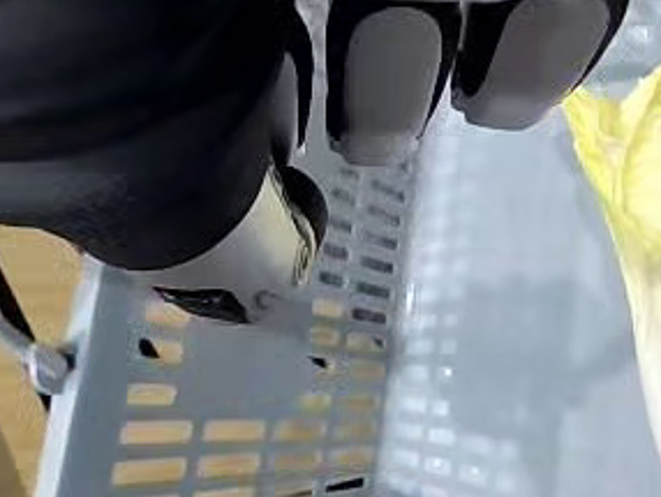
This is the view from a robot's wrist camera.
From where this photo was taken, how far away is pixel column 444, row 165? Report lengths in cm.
About 34.7 centimetres

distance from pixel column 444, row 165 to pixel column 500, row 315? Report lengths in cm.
About 7.7 centimetres

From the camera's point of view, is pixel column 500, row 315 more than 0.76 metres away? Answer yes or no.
No

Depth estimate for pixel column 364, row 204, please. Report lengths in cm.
About 32.9 centimetres

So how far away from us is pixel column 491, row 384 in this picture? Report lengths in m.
About 0.334 metres

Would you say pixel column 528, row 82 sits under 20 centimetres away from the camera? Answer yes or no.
Yes

